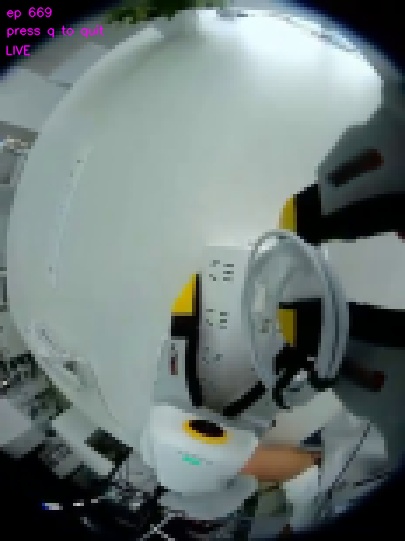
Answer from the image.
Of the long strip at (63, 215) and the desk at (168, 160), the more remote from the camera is the long strip.
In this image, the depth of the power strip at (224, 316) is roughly 16.6 cm.
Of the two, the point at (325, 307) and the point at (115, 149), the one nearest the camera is the point at (325, 307).
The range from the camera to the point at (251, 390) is 13.0 cm.
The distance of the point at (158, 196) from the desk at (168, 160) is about 5.0 cm.
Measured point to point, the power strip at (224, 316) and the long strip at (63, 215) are 33.7 cm apart.
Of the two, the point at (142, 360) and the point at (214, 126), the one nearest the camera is the point at (214, 126).
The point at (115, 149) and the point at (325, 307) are 32.0 cm apart.
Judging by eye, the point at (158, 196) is 19.9 cm from the camera.
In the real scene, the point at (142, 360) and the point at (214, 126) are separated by 33.9 cm, point to point.
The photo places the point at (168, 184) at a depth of 19.4 cm.
